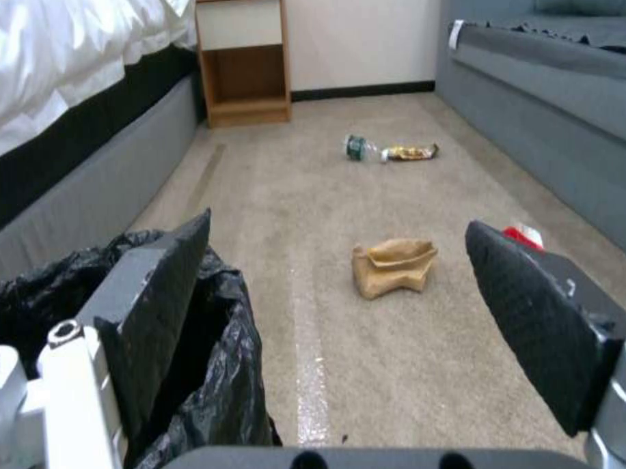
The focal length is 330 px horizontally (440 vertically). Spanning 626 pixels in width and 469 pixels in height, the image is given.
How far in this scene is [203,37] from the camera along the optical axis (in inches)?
57.42

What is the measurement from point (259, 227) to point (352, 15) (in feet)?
4.09

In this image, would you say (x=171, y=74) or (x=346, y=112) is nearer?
(x=171, y=74)

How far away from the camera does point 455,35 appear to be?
1.47 metres

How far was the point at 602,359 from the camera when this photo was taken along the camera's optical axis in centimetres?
7.6

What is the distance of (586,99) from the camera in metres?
0.80

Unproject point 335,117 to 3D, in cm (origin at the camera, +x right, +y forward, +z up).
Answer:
(11.3, 162.6, 42.9)

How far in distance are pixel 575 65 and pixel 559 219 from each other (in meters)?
0.29

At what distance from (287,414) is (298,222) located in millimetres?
475

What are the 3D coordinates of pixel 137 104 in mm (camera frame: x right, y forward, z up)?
(-558, 1054, 312)

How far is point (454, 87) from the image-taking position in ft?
5.20

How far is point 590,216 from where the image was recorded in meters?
0.84

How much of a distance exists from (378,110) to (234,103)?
72.0cm

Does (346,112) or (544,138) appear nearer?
(544,138)

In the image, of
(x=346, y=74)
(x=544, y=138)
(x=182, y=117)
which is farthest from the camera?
(x=346, y=74)

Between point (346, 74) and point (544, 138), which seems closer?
point (544, 138)

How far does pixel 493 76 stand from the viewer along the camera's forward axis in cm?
121.0

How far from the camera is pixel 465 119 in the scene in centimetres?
149.3

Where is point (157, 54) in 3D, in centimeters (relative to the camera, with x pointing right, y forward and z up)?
(-57.8, 123.1, 50.5)

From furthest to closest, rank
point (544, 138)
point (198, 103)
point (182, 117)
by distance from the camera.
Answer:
1. point (198, 103)
2. point (182, 117)
3. point (544, 138)

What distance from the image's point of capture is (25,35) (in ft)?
1.89

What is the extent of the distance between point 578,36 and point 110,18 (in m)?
1.18

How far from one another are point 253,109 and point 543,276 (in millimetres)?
1608
